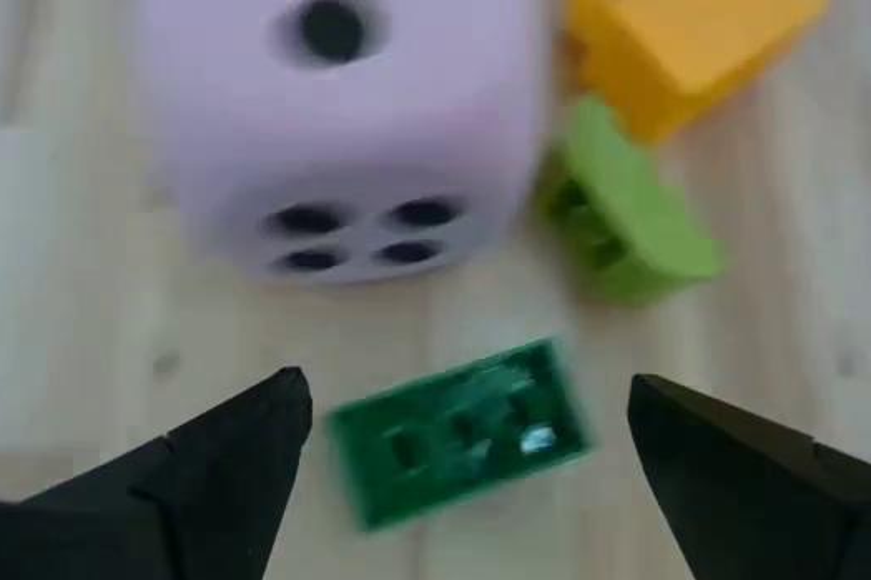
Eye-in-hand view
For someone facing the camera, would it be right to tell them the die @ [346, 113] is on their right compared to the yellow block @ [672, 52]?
yes
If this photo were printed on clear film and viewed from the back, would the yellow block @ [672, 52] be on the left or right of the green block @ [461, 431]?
left
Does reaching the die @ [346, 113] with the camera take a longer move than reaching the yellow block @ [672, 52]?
no
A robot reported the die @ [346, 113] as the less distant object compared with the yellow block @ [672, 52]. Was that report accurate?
yes
